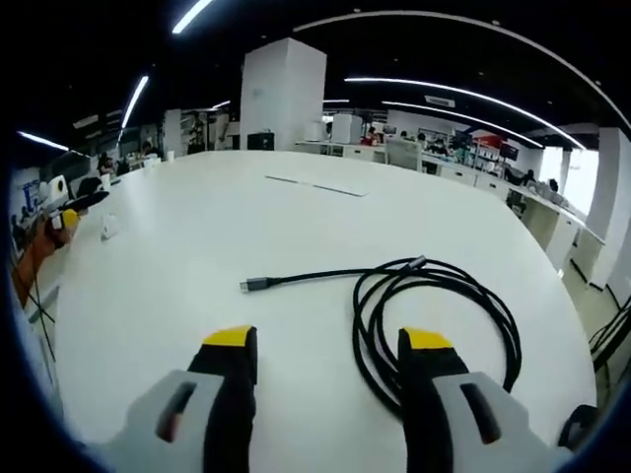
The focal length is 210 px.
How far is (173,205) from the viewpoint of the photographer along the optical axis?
361 millimetres

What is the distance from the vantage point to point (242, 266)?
20.5 cm

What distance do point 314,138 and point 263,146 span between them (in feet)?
2.49

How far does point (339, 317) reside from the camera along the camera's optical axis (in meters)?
0.16

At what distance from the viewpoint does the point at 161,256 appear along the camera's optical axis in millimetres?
203

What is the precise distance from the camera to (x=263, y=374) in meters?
0.11

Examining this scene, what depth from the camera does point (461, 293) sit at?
0.18 metres

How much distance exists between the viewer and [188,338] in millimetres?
120

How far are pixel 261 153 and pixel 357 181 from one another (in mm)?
890

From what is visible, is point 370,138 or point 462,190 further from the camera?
point 370,138

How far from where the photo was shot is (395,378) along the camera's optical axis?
10.5 centimetres

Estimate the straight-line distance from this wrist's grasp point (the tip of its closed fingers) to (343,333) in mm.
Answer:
20

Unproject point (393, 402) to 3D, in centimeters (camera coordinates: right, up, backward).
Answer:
(4.0, -9.6, -9.1)

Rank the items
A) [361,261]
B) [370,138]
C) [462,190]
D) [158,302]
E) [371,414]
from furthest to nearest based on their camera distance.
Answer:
[370,138]
[462,190]
[361,261]
[158,302]
[371,414]

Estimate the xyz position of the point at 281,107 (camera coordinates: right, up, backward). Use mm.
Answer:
(-685, 2019, -2637)

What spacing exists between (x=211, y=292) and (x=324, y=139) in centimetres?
304.4

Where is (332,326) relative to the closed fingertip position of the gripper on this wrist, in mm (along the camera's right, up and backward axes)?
(-7, -10, -21)

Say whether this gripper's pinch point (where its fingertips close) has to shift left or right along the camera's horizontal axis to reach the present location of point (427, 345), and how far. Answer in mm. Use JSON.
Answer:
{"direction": "right", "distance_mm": 38}

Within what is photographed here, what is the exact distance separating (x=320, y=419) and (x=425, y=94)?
6.86 meters

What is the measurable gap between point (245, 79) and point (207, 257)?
3.99 m

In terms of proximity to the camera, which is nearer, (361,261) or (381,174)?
(361,261)

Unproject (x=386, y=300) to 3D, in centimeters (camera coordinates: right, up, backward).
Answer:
(5.2, -5.1, -16.9)

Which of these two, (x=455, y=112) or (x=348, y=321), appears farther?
(x=455, y=112)

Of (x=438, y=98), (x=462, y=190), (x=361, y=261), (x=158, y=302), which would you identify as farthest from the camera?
(x=438, y=98)

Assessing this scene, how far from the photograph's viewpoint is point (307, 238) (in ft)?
0.87

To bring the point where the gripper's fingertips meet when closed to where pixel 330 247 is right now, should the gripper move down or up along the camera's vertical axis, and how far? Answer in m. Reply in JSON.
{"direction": "up", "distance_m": 0.047}

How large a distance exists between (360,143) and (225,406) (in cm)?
297.6
